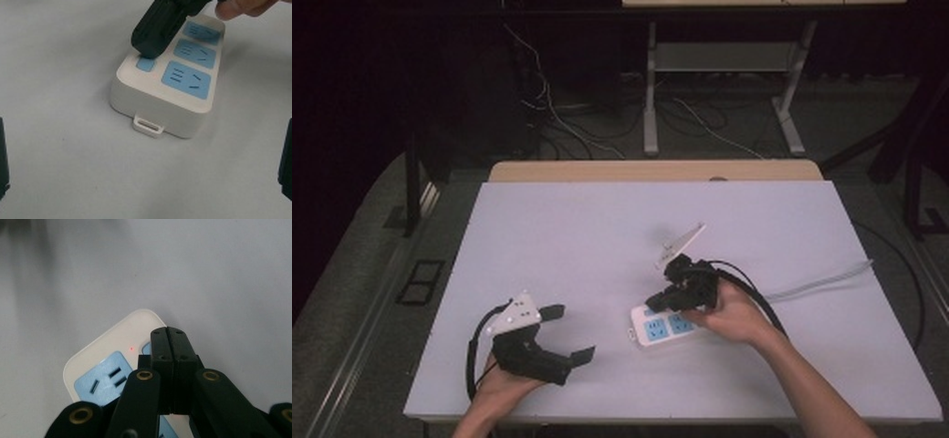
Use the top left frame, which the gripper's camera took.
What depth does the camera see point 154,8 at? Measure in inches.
8.2

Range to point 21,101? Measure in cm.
19.6

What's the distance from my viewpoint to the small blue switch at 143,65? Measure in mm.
213

